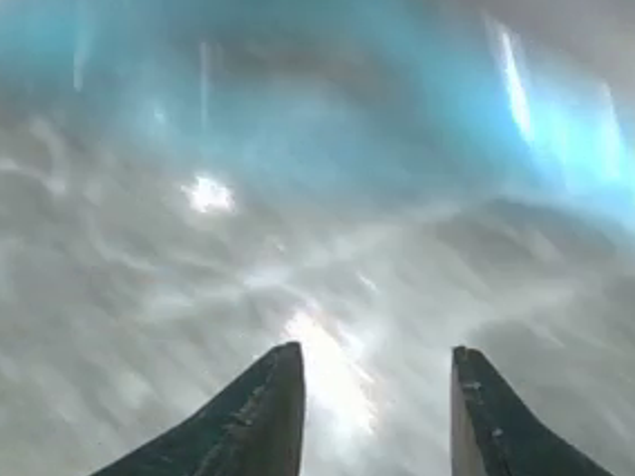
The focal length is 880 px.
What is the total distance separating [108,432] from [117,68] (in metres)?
0.10

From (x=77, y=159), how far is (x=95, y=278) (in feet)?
0.11

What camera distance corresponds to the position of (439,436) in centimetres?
22.3

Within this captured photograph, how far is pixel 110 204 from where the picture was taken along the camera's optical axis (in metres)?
0.26

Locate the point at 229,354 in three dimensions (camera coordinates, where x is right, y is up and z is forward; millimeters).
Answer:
(-24, -32, 242)

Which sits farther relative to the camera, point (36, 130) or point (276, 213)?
point (36, 130)

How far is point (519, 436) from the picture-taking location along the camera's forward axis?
9.9 centimetres

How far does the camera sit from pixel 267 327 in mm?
239

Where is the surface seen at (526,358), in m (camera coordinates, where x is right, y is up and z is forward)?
(0.053, -0.031, 0.218)

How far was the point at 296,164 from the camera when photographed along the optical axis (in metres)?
0.24

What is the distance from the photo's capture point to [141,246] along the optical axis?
0.828 feet

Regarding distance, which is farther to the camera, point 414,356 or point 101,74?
point 101,74

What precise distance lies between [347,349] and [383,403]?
17 mm

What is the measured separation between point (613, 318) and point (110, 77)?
15.5 centimetres

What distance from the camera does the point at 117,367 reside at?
25.2 centimetres

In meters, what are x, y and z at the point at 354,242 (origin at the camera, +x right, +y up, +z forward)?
(0.010, -0.001, 0.234)

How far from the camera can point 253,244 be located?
24.3 cm

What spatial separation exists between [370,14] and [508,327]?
3.60 inches

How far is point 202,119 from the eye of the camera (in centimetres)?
25.0

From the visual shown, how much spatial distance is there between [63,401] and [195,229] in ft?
0.20
